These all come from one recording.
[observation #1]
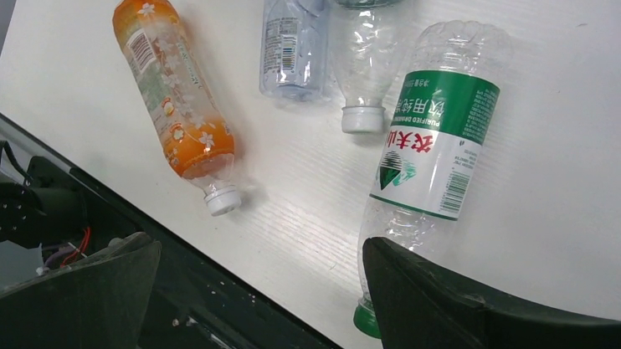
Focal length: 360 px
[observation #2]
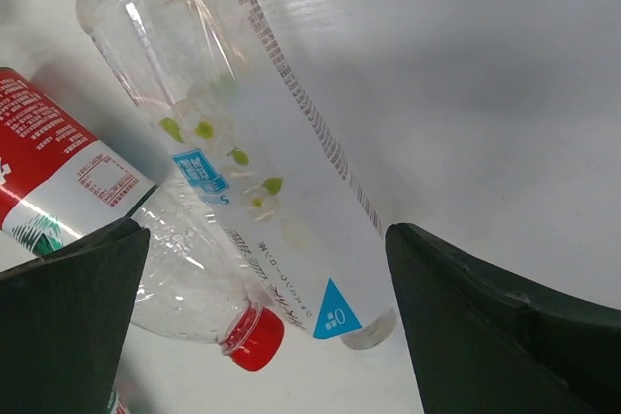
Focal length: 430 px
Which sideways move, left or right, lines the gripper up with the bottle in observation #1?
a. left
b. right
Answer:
a.
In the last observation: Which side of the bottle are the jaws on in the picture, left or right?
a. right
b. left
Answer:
a.
